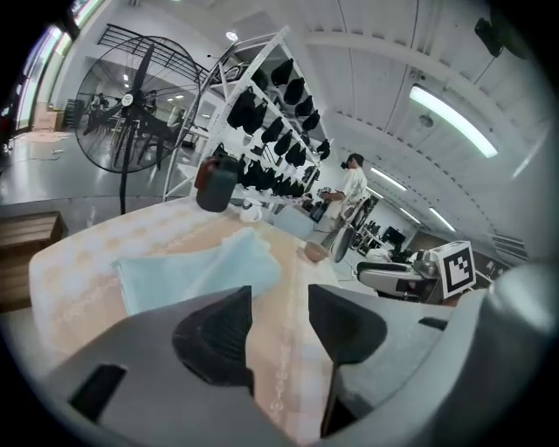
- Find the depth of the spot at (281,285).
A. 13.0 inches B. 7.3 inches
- A
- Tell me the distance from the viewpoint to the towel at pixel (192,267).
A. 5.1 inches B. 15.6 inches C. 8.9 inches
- C
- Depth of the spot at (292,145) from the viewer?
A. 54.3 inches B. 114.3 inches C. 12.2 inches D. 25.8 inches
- A
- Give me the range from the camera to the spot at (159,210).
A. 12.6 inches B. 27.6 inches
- A
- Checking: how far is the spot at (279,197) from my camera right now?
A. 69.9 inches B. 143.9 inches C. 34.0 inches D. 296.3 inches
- A
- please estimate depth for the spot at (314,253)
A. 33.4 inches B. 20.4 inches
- B
